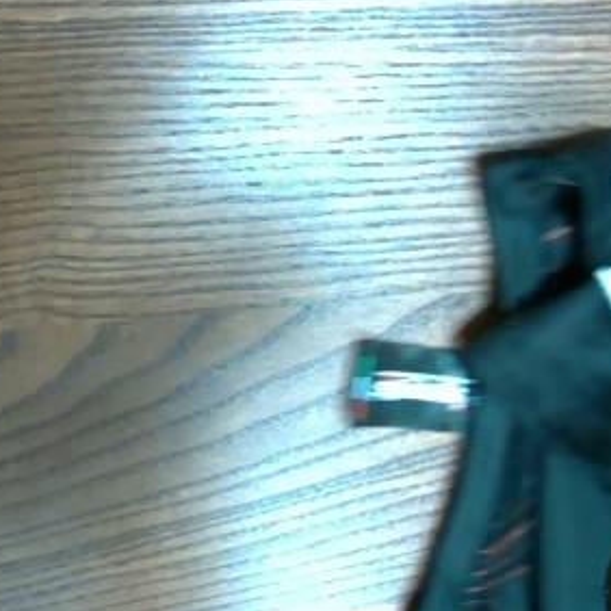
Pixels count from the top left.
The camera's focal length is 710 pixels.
**How wide do my fingers need to spread to hold the small dark tag in m?**
0.030 m

**How long is the small dark tag in reality in m?**
0.043 m

**I'd like the distance from the camera to the small dark tag. Report lengths in m.**
0.244 m

